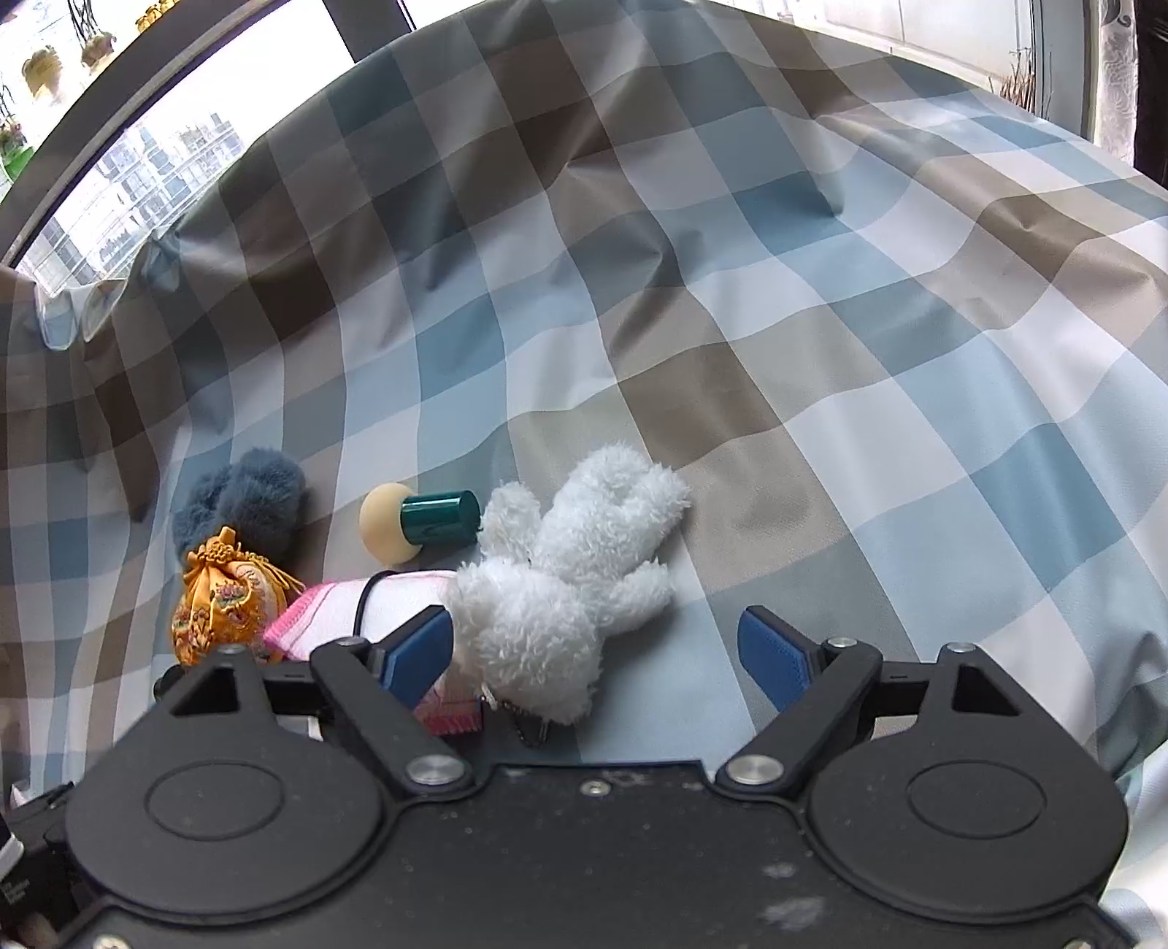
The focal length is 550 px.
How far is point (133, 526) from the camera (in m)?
0.397
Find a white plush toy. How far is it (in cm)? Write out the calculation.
Position in the image: (569, 578)
Edge pixels: (478, 534), (655, 615)
Size in the image = sqrt((655 - 478)^2 + (615 - 534)^2) = 195 px
Physical size: about 7.1 cm
Distance = focal length * physical size / size in the image = 550 * 7.1 / 195 = 20.0 cm
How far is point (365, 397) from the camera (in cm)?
35.4
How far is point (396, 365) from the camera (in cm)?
35.8
